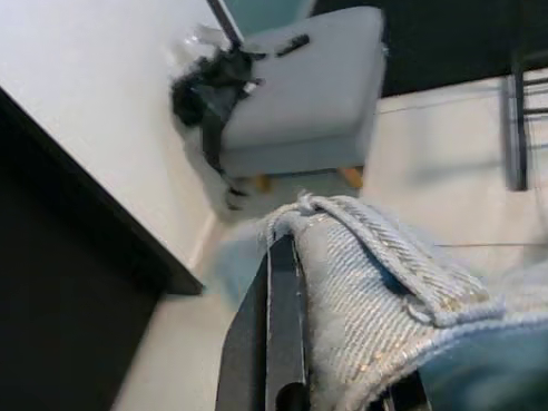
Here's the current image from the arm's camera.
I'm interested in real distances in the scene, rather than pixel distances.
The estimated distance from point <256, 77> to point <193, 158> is 11 inches.
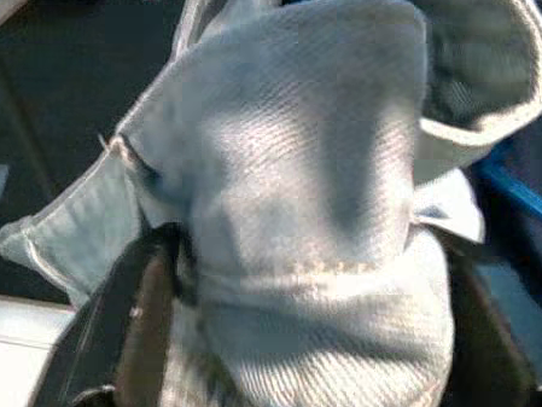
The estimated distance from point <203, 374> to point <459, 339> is 2 inches.
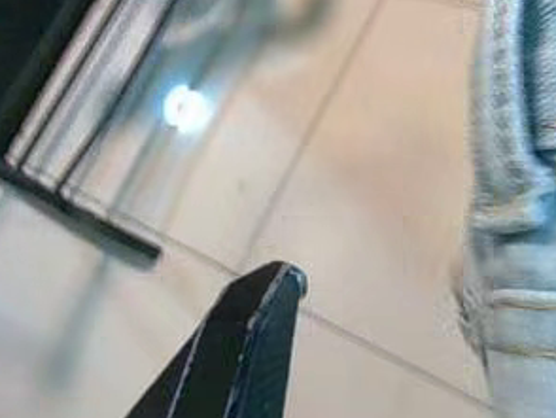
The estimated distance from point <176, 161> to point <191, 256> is 6 inches.
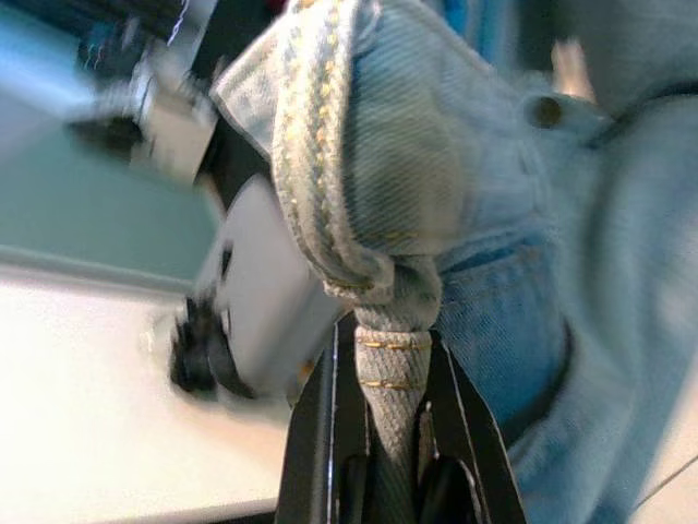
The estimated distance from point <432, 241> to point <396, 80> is 1 inch.
